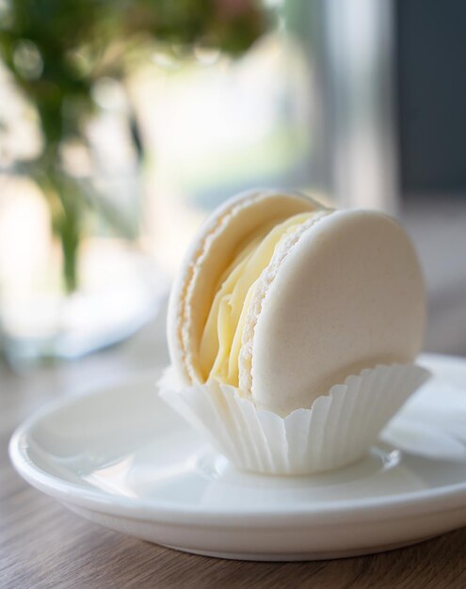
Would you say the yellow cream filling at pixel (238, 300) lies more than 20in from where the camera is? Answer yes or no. no
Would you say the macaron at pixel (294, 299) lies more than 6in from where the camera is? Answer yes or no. yes
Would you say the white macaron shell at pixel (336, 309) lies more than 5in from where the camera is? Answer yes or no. yes
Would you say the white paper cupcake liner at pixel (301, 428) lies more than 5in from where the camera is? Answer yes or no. yes
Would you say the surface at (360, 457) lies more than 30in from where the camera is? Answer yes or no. no
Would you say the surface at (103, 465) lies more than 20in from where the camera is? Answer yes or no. no
